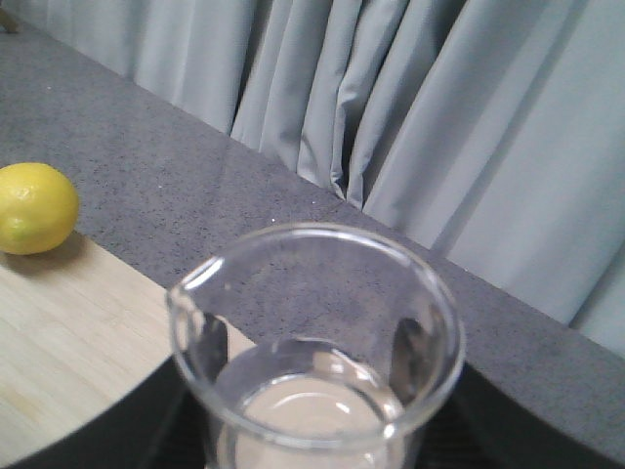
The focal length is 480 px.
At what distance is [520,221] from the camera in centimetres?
59.1

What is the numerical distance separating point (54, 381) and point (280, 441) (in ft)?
0.929

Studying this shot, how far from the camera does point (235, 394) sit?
0.107 m

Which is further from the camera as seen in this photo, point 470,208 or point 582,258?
point 470,208

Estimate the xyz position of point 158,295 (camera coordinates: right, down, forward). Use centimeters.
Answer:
(-12.4, 5.6, 37.8)

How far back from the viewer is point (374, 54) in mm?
563

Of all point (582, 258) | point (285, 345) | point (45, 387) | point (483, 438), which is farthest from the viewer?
point (582, 258)

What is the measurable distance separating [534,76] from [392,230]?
249 mm

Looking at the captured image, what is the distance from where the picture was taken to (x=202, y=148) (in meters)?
0.658

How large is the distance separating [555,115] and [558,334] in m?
0.254

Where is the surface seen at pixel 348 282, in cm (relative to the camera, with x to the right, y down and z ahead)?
(0.7, 1.3, 10.3)

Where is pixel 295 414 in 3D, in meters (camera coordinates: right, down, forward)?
(-0.005, 0.042, 0.107)

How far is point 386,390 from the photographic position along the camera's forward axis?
0.360ft

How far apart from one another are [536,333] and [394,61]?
35.4 cm

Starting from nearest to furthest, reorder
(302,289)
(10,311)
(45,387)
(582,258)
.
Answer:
(302,289) → (45,387) → (10,311) → (582,258)

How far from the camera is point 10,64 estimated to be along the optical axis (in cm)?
67.3

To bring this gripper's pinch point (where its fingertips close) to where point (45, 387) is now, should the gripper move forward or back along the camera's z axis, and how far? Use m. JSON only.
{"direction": "forward", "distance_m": 0.172}

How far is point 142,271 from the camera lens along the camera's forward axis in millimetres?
421

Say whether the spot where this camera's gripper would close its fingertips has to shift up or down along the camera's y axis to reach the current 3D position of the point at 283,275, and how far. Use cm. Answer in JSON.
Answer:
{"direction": "up", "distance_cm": 2.1}

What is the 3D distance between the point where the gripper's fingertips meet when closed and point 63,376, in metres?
0.248

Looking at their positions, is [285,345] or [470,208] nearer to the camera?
[285,345]

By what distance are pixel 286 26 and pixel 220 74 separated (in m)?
0.137

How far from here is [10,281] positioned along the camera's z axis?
0.340 metres

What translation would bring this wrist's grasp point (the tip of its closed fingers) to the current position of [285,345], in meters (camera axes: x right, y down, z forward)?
(-0.010, 0.004, 0.026)

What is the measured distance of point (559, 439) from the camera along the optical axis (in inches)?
2.71

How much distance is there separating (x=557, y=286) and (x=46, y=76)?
73.2cm

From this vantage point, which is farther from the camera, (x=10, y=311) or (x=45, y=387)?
(x=10, y=311)
